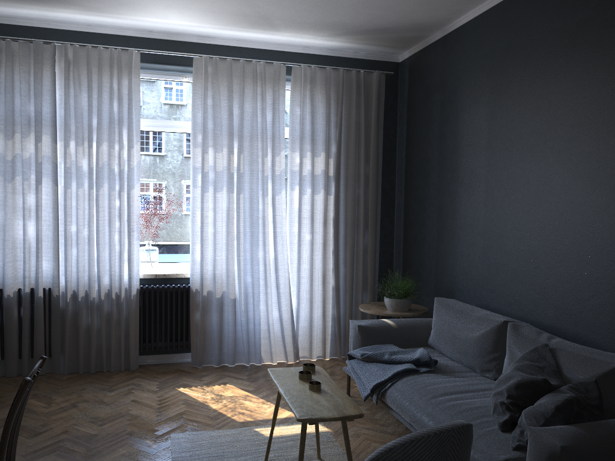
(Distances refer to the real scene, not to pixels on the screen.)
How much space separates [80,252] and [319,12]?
110 inches

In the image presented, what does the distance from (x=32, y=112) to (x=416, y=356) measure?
11.9 ft

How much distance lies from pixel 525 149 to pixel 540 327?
45.7 inches

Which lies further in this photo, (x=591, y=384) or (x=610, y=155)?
(x=610, y=155)

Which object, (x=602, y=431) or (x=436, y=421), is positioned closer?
(x=602, y=431)

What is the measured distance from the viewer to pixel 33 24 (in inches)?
176

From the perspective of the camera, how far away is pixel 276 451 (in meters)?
3.17

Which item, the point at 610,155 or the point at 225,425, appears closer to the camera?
the point at 610,155

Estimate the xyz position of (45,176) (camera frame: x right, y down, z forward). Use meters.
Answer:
(-2.19, -0.52, 4.46)

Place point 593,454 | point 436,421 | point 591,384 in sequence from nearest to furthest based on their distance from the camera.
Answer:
point 593,454
point 591,384
point 436,421

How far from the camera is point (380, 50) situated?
204 inches

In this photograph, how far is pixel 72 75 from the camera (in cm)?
444

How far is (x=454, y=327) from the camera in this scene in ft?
12.0

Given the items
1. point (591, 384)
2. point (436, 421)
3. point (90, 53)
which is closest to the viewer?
point (591, 384)

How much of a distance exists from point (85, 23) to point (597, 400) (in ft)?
15.2

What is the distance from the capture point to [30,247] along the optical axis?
4.46 metres

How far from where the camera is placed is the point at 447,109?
448 centimetres

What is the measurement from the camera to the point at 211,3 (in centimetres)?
406

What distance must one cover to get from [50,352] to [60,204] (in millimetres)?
1262

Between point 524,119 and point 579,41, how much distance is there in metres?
0.59

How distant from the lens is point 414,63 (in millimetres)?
5076

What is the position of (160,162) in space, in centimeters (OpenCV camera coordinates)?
(-139, -72, 503)

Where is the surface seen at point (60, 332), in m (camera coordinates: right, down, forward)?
(-2.09, 0.79, 4.51)
